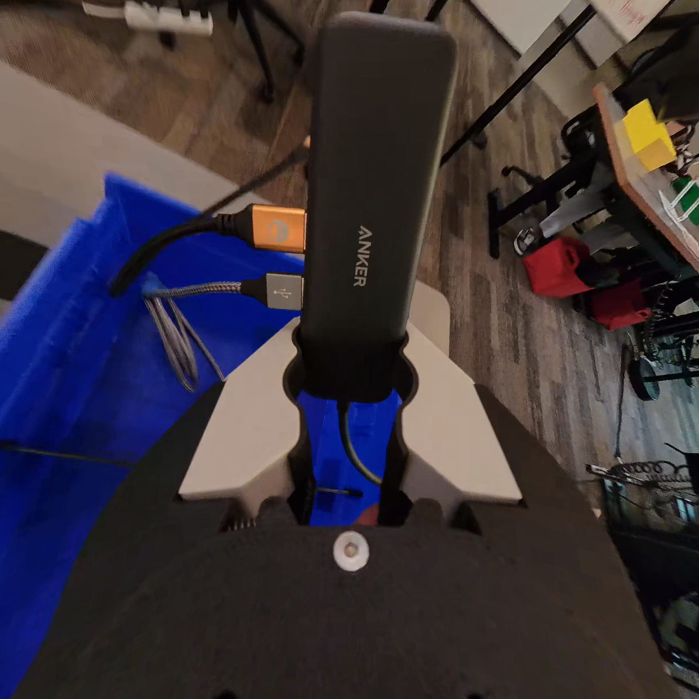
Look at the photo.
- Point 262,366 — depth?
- Approximately 10 centimetres.
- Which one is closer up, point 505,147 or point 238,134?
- Point 238,134.
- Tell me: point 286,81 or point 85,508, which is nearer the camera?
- Point 85,508.
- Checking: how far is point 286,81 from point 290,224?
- Approximately 184 centimetres.
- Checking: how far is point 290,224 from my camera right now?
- Approximately 10 centimetres.
